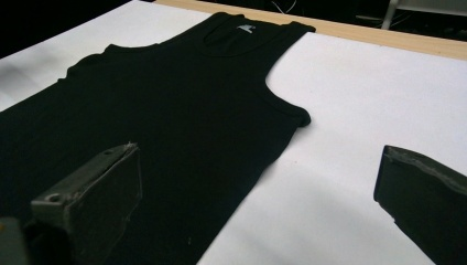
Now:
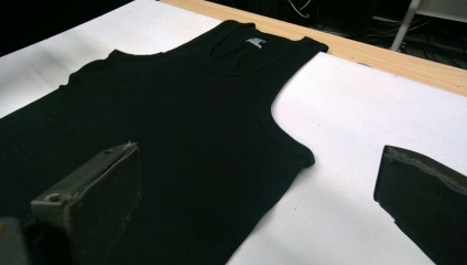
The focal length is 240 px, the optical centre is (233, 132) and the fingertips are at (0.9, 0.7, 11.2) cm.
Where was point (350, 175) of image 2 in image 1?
[346, 129]
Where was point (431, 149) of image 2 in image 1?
[419, 102]
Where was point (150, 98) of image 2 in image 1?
[148, 82]
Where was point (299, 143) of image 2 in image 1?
[295, 105]
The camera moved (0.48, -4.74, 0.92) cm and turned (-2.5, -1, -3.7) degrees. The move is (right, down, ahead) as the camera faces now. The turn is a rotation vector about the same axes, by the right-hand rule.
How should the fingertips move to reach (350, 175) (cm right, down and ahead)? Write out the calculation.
Same point in image 1: (346, 129)
Lens distortion: small
With the camera's turn undone = (346, 129) rotated by (2.5, 1, 3.7) degrees = (352, 126)
Shift in y = 126 - 175 = -49 px
Pixels from centre = 126 - 132 = -6 px
Depth = (focal length * move down - pixels from centre * move ahead) / shift = (240 * (-4.74) - (-6) * 0.92) / (-49) = (-1137.6 - (-5.52)) / (-49) = -1132.08 / (-49) = 23.1 cm
Right of the camera = (x - centre x) * depth / focal length = (350 - 233) * 23.1 / 240 = 11.3 cm
Down from the camera = (y - centre y) * depth / focal length = (175 - 132) * 23.1 / 240 = 4.1 cm
Offset = (right, down, depth) - fingertips = (11.3, 4.1, 23.1) - (0.9, 0.7, 11.2) = (10.4, 3.4, 11.9) cm
Between the fingers? no
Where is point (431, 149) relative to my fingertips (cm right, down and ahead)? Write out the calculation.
Same point in image 1: (419, 102)
Lens distortion: small
With the camera's turn undone = (419, 102) rotated by (2.5, 1, 3.7) degrees = (429, 103)
Shift in y = 103 - 149 = -46 px
Pixels from centre = 103 - 132 = -29 px
Depth = (focal length * move down - pixels from centre * move ahead) / shift = (240 * (-4.74) - (-29) * 0.92) / (-46) = (-1137.6 - (-26.68)) / (-46) = -1110.92 / (-46) = 24.2 cm
Right of the camera: about 20.2 cm
Down from the camera: about 1.7 cm
Offset = (right, down, depth) - fingertips = (20.2, 1.7, 24.2) - (0.9, 0.7, 11.2) = (19.3, 1.0, 13.0) cm
Between the fingers? no
